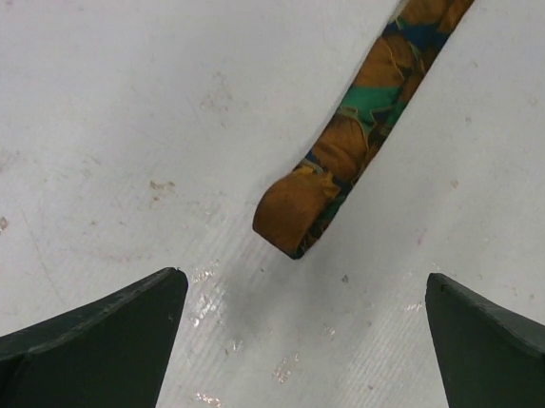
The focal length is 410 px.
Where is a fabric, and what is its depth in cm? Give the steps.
Position in the image: (303, 199)
Endpoints: (342, 100), (388, 133)
Apparent size = √((388 − 342)² + (133 − 100)²) = 57 px
Physical size ≈ 3.5 cm
Depth = focal length × physical size ÷ apparent size = 410 × 3.5 ÷ 57 = 25.2 cm
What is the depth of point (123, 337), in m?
0.104
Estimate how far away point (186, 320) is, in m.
0.252
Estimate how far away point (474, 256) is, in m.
0.265
